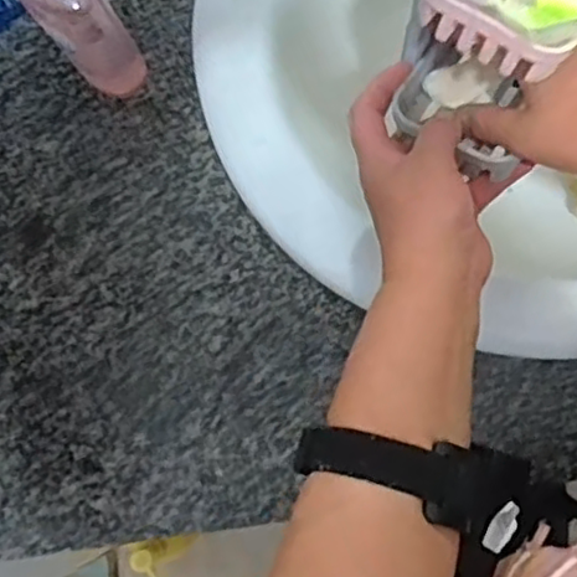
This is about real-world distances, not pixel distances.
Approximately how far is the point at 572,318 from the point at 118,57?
0.328m

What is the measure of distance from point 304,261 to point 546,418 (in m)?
0.185

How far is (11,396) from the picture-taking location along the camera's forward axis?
527 millimetres

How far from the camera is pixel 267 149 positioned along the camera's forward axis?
0.520 metres

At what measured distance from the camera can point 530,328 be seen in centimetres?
50.3

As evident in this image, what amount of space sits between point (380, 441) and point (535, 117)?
184mm

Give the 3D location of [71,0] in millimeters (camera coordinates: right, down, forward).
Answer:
(-118, -158, 436)

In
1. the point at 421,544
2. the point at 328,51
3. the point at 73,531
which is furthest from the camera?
the point at 328,51

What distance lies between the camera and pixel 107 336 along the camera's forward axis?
20.78 inches

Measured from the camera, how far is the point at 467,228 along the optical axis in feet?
1.285

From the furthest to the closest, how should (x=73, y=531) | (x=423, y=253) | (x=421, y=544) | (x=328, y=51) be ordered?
(x=328, y=51) > (x=73, y=531) > (x=423, y=253) > (x=421, y=544)

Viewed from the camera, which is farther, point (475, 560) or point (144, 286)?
point (144, 286)

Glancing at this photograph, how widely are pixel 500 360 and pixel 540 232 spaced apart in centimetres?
12.8

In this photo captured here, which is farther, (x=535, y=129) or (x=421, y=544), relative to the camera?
(x=535, y=129)

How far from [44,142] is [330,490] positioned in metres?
0.335

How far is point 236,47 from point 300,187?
0.109 metres

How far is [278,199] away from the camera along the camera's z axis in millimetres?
519

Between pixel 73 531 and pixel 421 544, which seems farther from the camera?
pixel 73 531

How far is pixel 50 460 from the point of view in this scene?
20.52 inches

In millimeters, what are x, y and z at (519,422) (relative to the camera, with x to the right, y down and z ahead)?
(148, 85, 499)

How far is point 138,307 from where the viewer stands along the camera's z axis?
1.736 feet

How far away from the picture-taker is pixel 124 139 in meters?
0.546

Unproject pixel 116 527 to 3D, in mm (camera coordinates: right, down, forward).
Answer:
(-107, 149, 511)
